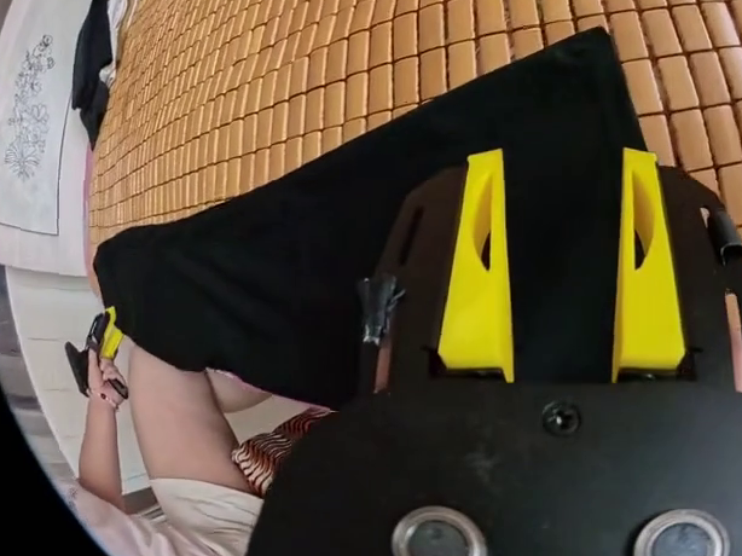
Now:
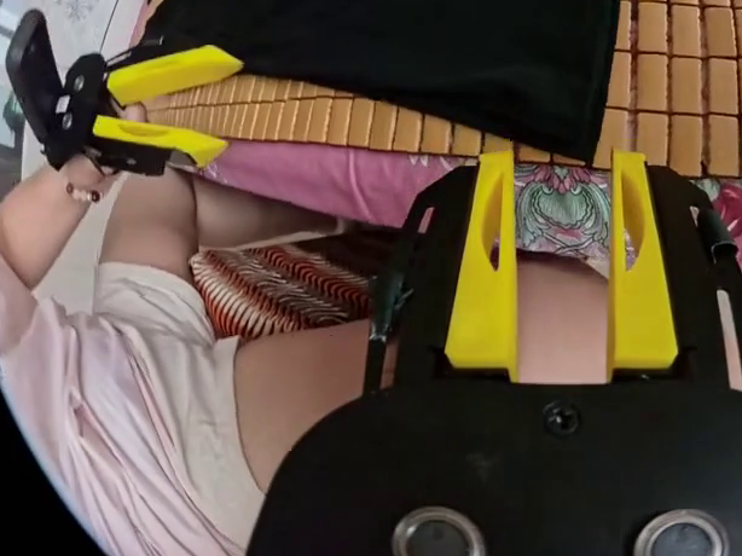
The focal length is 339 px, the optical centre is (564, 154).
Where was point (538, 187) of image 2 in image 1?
hidden
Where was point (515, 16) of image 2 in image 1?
[553, 222]
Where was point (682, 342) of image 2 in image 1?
on the gripper
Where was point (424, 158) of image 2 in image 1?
hidden
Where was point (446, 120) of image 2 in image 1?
hidden
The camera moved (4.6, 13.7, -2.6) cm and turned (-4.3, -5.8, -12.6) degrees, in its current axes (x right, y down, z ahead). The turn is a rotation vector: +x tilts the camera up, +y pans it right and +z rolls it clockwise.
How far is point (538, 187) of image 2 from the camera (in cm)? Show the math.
Match in image 1: hidden, so can't triangulate
Depth by eye ≈ 24.3 cm
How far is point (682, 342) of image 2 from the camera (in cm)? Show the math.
Match in image 1: it moves with the camera, so can't triangulate
Depth by eye ≈ 6.1 cm
